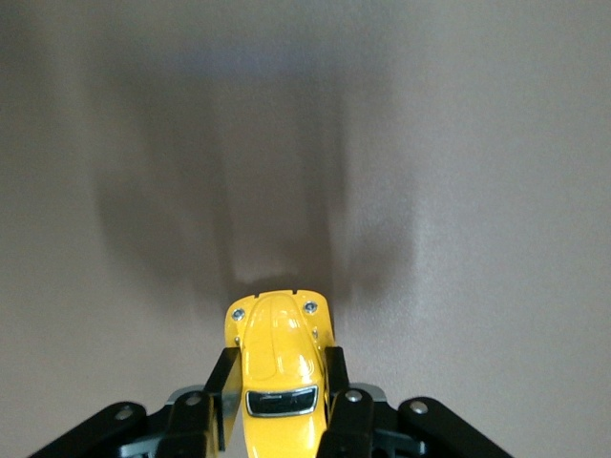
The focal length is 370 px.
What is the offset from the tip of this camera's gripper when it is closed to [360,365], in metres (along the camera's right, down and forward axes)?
(0.036, 0.005, 0.011)

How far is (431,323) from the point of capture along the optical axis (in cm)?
16.8

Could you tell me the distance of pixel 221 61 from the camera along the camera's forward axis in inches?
5.86

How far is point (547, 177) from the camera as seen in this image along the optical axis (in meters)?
0.152

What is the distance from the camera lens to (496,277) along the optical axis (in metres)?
0.162

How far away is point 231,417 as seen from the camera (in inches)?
5.33

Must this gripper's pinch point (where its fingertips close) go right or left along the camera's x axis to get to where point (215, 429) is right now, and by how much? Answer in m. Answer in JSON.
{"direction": "left", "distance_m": 0.018}

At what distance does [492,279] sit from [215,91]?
0.144m

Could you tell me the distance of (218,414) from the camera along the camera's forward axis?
4.78 inches

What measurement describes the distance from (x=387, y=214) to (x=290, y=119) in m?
0.057

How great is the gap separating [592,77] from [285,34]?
12.1 cm

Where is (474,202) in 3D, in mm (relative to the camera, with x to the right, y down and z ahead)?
(70, -12, 156)

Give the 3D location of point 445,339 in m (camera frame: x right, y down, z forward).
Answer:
(0.063, 0.050, 0.170)

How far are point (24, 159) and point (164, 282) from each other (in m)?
0.082

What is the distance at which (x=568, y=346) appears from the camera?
0.548ft

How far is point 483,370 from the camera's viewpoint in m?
0.172

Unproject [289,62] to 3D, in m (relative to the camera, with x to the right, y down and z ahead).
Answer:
(-0.007, -0.067, 0.148)

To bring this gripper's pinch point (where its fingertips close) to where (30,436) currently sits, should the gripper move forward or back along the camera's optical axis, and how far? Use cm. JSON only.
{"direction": "forward", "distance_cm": 3.1}

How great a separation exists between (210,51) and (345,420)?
0.467ft

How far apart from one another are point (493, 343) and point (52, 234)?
8.24 inches

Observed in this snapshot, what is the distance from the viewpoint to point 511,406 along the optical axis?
6.89 inches

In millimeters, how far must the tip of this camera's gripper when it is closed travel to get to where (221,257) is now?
55
